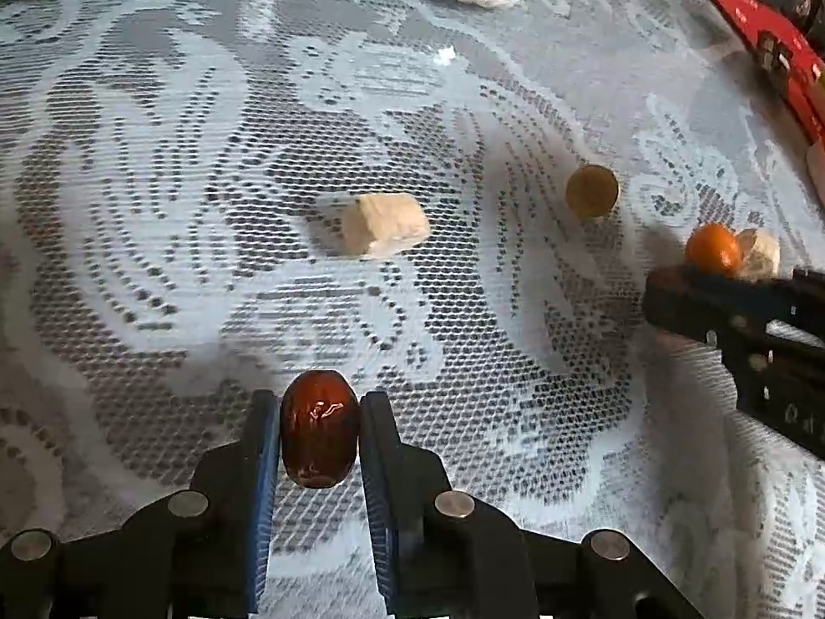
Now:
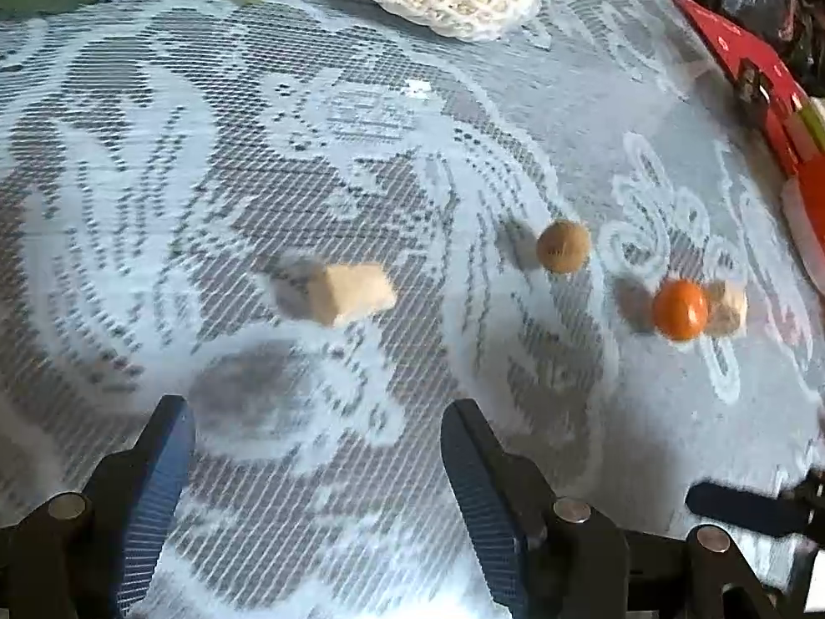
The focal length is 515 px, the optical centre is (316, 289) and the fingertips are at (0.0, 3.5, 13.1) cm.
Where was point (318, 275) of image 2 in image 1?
[352, 208]
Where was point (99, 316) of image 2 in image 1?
[135, 258]
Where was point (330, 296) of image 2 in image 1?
[364, 223]
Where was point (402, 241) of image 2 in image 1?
[433, 185]
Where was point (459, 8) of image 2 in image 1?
out of view
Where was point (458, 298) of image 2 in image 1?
[491, 241]
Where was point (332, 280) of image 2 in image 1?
[366, 206]
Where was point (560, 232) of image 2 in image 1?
[588, 181]
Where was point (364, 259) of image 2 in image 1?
[397, 202]
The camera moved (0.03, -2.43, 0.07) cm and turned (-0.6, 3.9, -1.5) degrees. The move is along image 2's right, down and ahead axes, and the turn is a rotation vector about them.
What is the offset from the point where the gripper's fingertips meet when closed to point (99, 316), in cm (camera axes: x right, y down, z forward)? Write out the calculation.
In image 1: (135, 258)
Lens distortion: small
With the camera's turn undone = (135, 258) rotated by (0.6, -3.9, 1.5) degrees = (95, 246)
Parallax in y = 246 - 316 = -70 px
Pixels from centre = 246 - 289 = -43 px
Depth = (focal length * move down - pixels from centre * move ahead) / parallax = (515 * (-2.43) - (-43) * 0.07) / (-70) = (-1251.45 - (-3.01)) / (-70) = -1248.44 / (-70) = 17.8 cm
Right of the camera ~ -8.0 cm
Down from the camera ~ 1.0 cm
Offset = (right, down, depth) - fingertips = (-8.0, 1.0, 17.8) - (0.0, 3.5, 13.1) = (-8.0, -2.5, 4.7) cm
Is that point where the fingertips would close? no
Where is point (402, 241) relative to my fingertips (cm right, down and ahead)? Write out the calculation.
In image 1: (433, 185)
Lens distortion: small
With the camera's turn undone = (433, 185) rotated by (0.6, -3.9, 1.5) degrees = (400, 183)
Parallax in y = 183 - 241 = -58 px
Pixels from centre = 183 - 289 = -106 px
Depth = (focal length * move down - pixels from centre * move ahead) / parallax = (515 * (-2.43) - (-106) * 0.07) / (-58) = (-1251.45 - (-7.42)) / (-58) = -1244.03 / (-58) = 21.4 cm
Right of the camera = (x - centre x) * depth / focal length = (402 - 316) * 21.4 / 515 = 3.6 cm
Down from the camera = (y - centre y) * depth / focal length = (241 - 289) * 21.4 / 515 = -2.0 cm
Offset = (right, down, depth) - fingertips = (3.6, -2.0, 21.4) - (0.0, 3.5, 13.1) = (3.6, -5.5, 8.3) cm
Is that point where the fingertips would close? no
